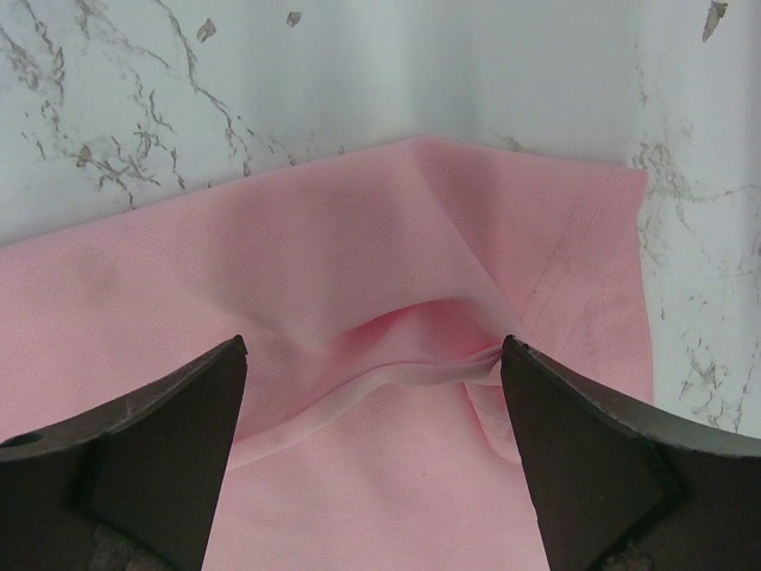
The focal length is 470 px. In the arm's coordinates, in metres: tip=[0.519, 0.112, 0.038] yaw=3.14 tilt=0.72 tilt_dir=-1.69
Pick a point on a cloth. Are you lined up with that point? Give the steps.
Cloth: pixel (373, 274)
Going straight down, the gripper lands at: (369, 342)
Error right in the picture ≈ 0.001 m
Error up in the picture ≈ 0.023 m
Picture right, in the arm's axes = (cos(yaw), sin(yaw)) = (cos(3.14), sin(3.14)) = (-1.000, 0.002)
Picture up, in the arm's axes = (-sin(yaw), cos(yaw)) = (-0.002, -1.000)
Move = error right * picture right + error up * picture up = 0.001 * (-1.000, 0.002) + 0.023 * (-0.002, -1.000) = (-0.001, -0.023) m
New position = tip + move = (0.519, 0.112) + (-0.001, -0.023) = (0.518, 0.089) m
Distance to move = sqrt((-0.001)^2 + (-0.023)^2) = 0.023 m
Lined up (within 0.02 m)? 0.023 >= 0.02, so no
